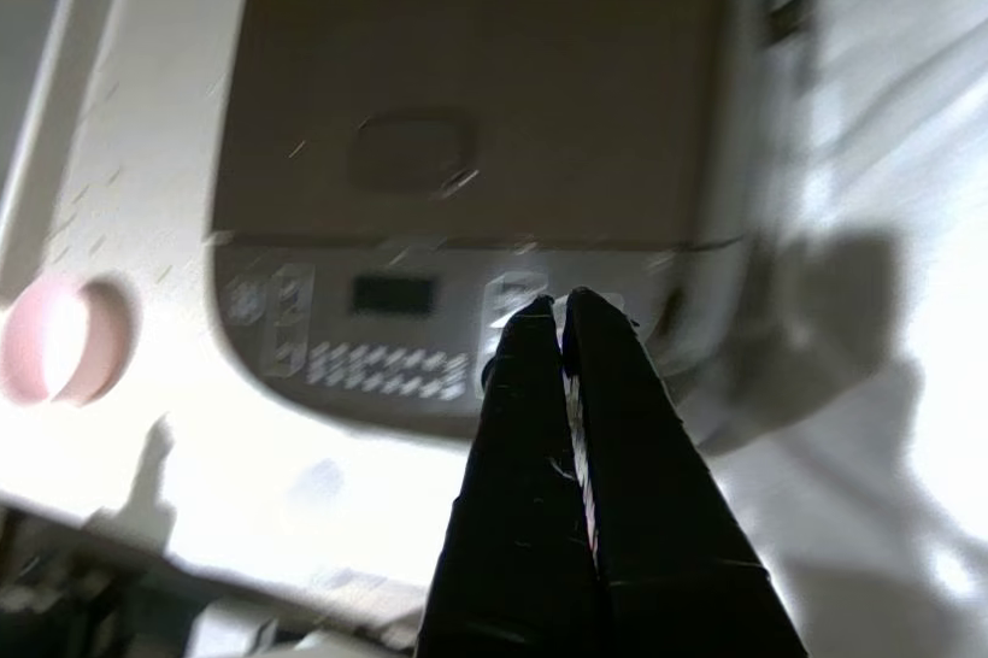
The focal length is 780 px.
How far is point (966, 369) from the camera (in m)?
0.379
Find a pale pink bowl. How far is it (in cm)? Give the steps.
Position in the image: (68, 325)
Edge pixels: (52, 397), (78, 286)
Size in the image = √((78 − 52)² + (397 − 286)²) = 114 px
True size ≈ 11.1 cm
Depth = focal length × true size ÷ size in the image = 780 × 11.1 ÷ 114 = 75.9 cm
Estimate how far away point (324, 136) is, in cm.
34.1
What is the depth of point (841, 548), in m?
0.394
